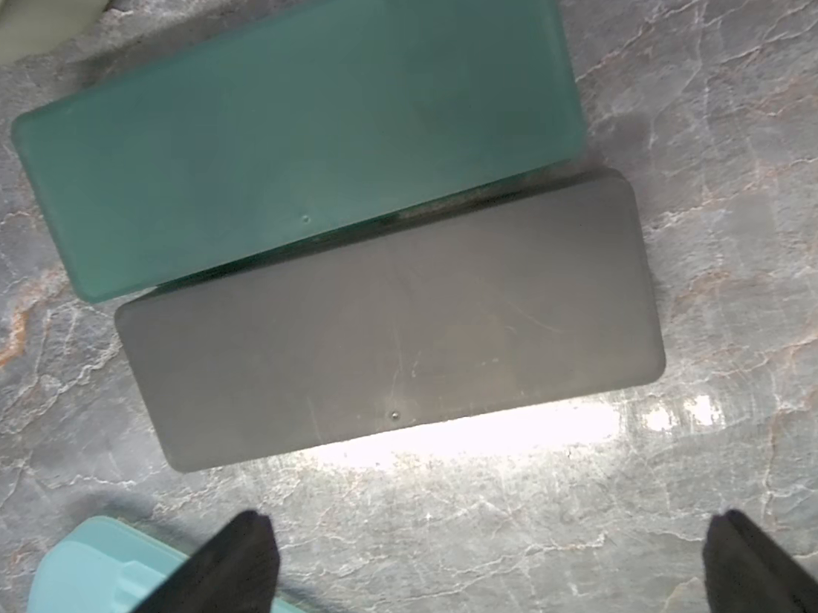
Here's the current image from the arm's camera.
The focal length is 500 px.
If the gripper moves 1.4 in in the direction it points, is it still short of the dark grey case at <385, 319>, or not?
yes

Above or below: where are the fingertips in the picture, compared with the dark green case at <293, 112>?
below

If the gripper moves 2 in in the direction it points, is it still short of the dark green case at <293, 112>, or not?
yes

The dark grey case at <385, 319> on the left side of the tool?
yes

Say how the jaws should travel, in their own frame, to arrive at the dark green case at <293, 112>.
left by 6.2 cm; up by 5.6 cm; forward by 10.0 cm

